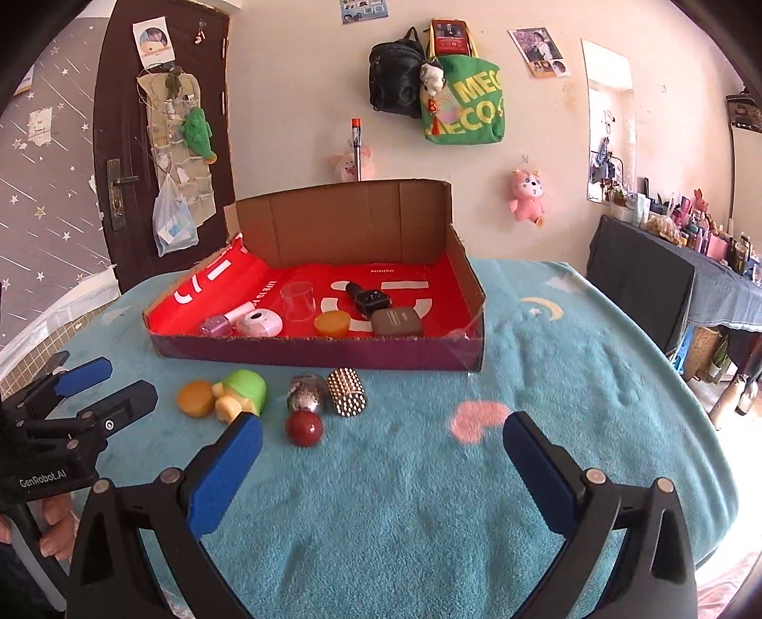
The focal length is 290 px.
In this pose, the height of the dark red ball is 0.02 metres.
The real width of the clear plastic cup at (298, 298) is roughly 0.03 metres.
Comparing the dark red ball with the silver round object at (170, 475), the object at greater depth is the dark red ball.
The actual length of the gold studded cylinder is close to 0.04 metres.
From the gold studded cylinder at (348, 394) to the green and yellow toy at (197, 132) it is 1.25 metres.
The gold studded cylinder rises 0.02 metres from the bed.
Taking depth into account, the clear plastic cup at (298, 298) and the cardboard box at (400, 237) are 0.21 metres apart.
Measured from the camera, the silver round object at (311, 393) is 0.20 metres away.
